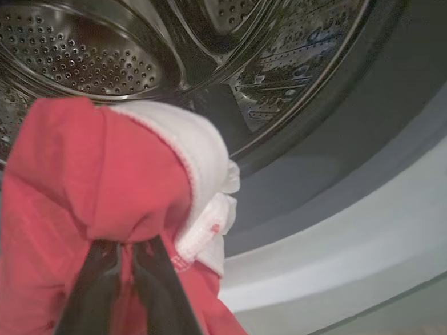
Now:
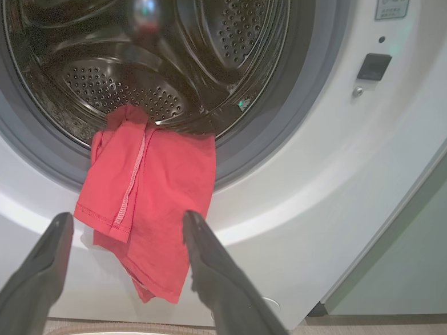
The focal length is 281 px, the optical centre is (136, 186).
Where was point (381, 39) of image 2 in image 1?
out of view
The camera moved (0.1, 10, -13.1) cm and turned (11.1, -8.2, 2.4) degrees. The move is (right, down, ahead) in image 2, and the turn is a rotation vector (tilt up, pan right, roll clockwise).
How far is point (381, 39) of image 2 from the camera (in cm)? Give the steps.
Same point in image 1: out of view, so can't triangulate
Estimated depth ~ 21.6 cm
